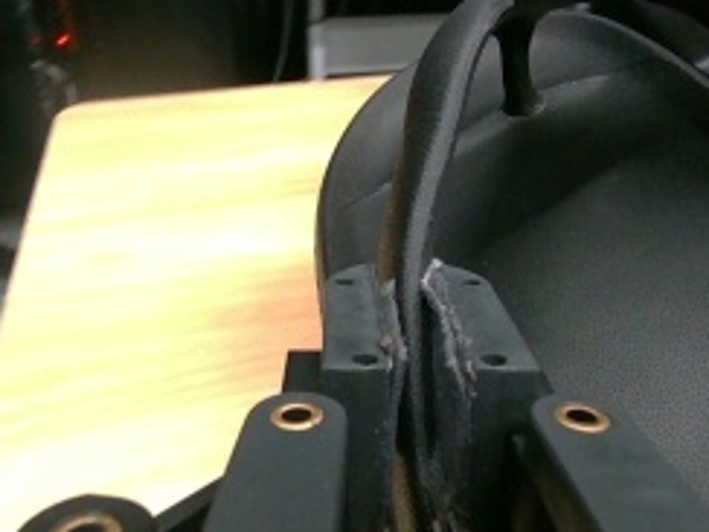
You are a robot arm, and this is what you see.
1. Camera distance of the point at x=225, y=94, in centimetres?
53.0 centimetres
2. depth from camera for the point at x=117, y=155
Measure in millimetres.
434 millimetres
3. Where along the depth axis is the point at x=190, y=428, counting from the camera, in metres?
0.241 metres
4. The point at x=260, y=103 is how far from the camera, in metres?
0.513 metres
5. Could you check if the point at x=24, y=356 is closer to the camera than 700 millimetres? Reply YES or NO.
YES
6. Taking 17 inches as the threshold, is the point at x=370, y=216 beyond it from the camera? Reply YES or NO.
NO
